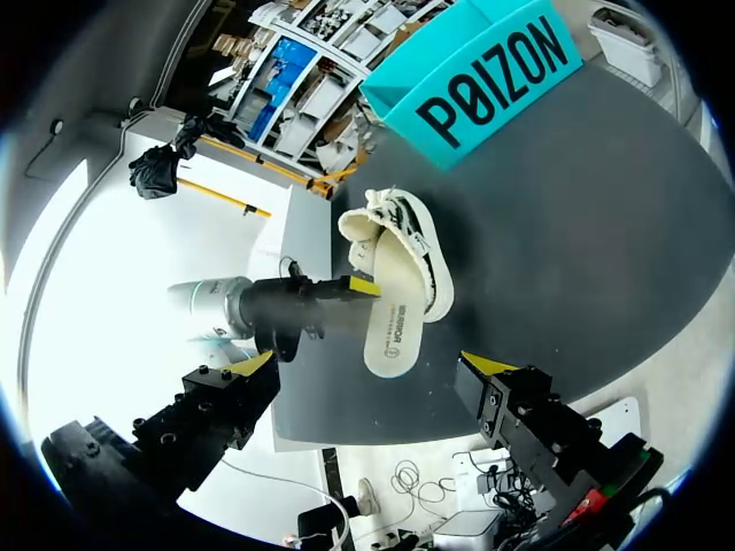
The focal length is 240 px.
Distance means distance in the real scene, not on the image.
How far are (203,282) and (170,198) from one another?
188.1 cm

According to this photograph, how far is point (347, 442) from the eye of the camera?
1.277 feet

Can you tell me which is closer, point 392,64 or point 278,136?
point 392,64

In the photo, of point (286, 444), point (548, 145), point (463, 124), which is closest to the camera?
point (548, 145)

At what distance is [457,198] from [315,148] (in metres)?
2.577

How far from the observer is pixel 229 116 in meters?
1.702

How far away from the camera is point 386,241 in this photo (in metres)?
0.348

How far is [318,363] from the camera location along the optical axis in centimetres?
53.7

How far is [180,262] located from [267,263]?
3.516 feet

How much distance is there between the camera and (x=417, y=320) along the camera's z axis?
26.7 cm

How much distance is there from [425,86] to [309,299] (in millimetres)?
334

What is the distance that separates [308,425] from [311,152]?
2687mm

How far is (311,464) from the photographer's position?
1340 mm

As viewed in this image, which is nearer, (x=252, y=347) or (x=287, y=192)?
(x=252, y=347)

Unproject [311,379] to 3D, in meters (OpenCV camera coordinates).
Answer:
(-0.142, 0.262, 0.544)

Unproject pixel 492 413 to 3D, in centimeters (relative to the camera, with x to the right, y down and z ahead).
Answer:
(4.2, 4.8, 6.4)

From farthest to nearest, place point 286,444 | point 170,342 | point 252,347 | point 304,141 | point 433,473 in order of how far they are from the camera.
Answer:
point 304,141 → point 170,342 → point 286,444 → point 433,473 → point 252,347

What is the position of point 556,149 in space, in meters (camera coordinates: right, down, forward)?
(0.262, -0.173, 0.231)

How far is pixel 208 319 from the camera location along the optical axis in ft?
0.947

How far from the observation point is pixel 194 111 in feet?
5.341

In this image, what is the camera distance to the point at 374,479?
3.676ft

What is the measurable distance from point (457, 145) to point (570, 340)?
334 millimetres

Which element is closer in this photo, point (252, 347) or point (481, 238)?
point (481, 238)
